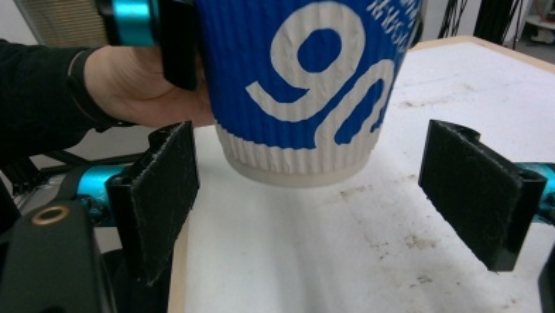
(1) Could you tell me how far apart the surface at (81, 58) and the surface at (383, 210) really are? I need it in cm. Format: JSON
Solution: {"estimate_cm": 26.8}
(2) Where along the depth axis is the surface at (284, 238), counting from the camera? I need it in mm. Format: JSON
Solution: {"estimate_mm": 245}
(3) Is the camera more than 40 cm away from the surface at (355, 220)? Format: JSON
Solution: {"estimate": false}
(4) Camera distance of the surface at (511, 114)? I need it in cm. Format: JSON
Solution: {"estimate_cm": 35.0}
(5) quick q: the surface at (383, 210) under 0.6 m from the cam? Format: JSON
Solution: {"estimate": true}
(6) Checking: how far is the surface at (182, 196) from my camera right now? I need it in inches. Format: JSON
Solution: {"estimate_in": 3.9}
